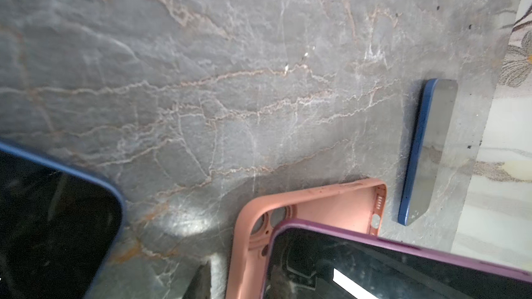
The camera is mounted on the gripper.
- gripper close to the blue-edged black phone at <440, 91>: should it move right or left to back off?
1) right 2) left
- 2)
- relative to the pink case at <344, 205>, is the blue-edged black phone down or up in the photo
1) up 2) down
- 1)
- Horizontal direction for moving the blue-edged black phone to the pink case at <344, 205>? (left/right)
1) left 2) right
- 1)
